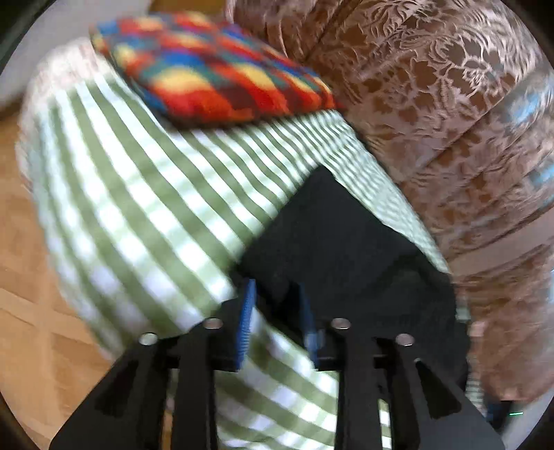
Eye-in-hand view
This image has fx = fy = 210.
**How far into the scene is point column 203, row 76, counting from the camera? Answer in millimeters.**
About 169 millimeters.

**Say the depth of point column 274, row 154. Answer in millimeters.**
About 245 millimeters.

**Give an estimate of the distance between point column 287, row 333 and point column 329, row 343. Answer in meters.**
About 0.083 meters.

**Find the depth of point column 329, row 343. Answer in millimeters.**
About 70 millimeters.

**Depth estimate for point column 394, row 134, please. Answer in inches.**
About 16.1 inches.

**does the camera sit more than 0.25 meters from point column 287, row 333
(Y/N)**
N.

